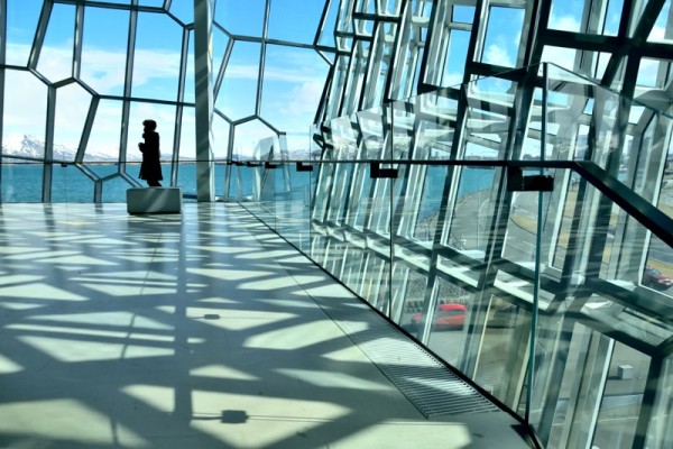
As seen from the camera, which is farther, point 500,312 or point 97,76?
point 97,76

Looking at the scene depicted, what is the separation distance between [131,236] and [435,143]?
18.2 feet

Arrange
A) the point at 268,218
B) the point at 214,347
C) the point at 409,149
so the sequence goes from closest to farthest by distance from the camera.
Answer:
the point at 214,347
the point at 409,149
the point at 268,218

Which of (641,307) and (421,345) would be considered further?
(421,345)

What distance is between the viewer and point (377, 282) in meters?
4.23

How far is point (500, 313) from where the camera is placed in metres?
2.67

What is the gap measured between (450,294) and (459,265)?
6.3 inches

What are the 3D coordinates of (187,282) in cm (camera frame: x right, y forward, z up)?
(-119, 508, -46)

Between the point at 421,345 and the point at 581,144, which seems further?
the point at 421,345

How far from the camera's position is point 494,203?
111 inches

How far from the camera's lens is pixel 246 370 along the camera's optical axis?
2967 millimetres

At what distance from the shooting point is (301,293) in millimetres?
4656

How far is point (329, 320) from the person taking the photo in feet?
12.7

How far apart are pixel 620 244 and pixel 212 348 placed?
6.75 feet

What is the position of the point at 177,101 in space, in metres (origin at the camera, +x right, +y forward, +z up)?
(-3.94, 15.77, 3.05)

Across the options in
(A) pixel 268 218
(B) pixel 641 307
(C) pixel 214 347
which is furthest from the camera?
(A) pixel 268 218

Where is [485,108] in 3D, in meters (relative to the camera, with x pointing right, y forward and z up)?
(0.66, 2.83, 0.52)

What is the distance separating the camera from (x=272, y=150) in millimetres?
8695

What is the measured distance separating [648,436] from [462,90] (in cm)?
176

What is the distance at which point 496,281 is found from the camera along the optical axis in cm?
274

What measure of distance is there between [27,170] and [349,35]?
8.14 meters

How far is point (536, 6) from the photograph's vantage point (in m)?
6.52

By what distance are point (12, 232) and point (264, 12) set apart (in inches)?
396
